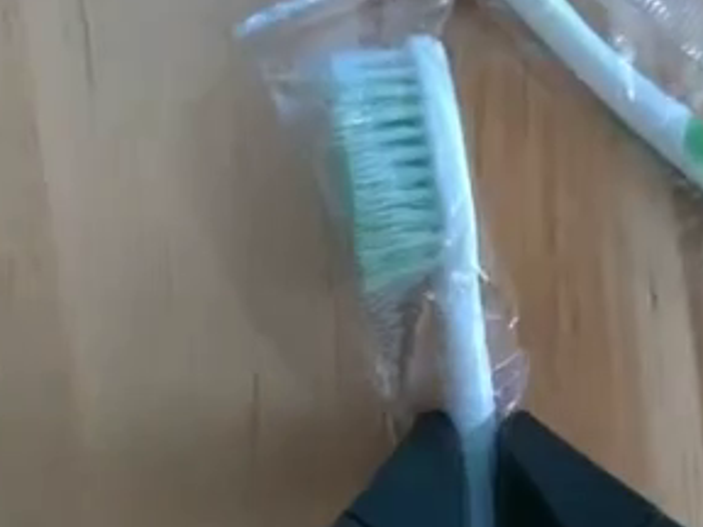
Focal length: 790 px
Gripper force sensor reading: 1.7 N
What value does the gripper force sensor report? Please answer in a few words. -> 1.7 N
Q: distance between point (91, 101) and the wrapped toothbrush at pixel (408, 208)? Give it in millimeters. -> 40
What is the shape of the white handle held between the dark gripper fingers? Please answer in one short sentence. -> The handle is long, slender and slightly curved.
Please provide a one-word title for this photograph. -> Toothbrush
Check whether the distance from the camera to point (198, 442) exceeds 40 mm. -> Yes
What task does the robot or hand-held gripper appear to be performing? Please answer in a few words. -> Grasping a wrapped toothbrush
